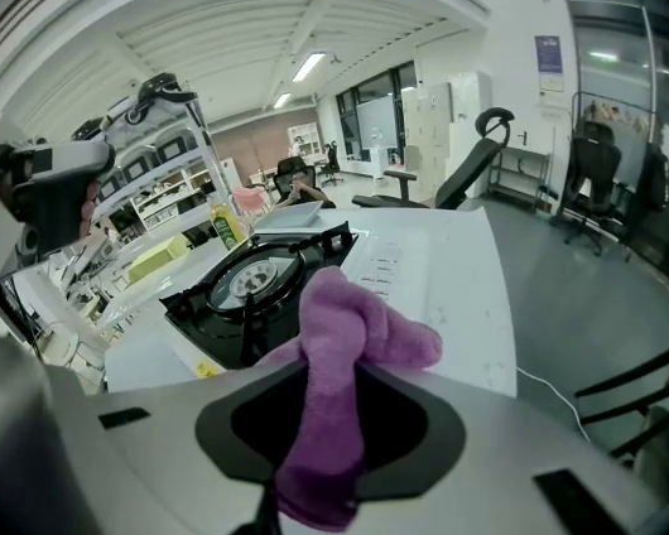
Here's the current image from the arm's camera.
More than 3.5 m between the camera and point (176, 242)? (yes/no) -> No
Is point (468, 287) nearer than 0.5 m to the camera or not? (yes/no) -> Yes
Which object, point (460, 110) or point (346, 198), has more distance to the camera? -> point (346, 198)
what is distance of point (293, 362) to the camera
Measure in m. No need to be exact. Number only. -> 0.1
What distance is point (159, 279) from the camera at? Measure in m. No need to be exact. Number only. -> 1.4
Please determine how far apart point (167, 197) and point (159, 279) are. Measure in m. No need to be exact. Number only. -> 5.4
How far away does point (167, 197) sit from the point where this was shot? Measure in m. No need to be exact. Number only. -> 4.6
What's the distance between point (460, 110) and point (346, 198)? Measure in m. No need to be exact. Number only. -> 2.4
